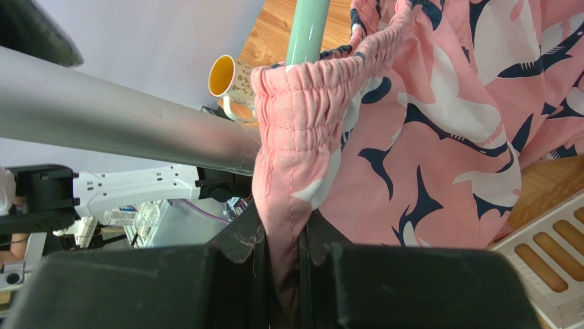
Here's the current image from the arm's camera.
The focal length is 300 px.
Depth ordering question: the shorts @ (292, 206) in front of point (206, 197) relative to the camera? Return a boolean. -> True
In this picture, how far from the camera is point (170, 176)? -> 0.526 metres.
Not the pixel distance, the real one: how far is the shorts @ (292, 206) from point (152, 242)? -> 1.008 metres.
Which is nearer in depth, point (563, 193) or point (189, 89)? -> Point (563, 193).
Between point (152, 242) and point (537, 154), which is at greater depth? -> Point (152, 242).
